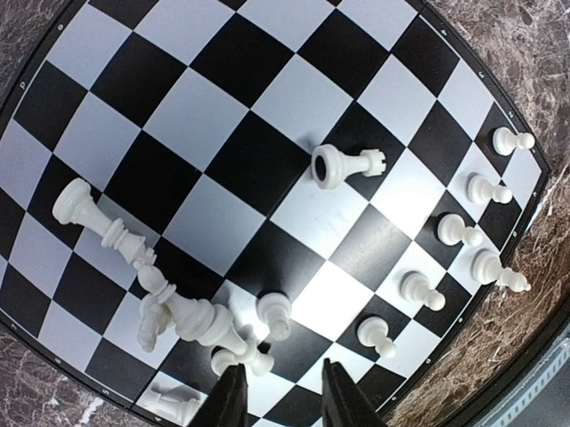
### checking depth order, the spot at (102, 91) or the spot at (525, 363) nearer the camera?
spot at (102, 91)

### does the spot at (531, 313) sit further than 80 millimeters away from the lens
yes

### farther from camera: the spot at (386, 267) or the spot at (70, 145)?
spot at (386, 267)

### How far is the spot at (502, 396) from the spot at (525, 363), in millimetres? Leave out the unit.
40

### closest to cam between the spot at (198, 374) and the spot at (502, 396)?
spot at (198, 374)

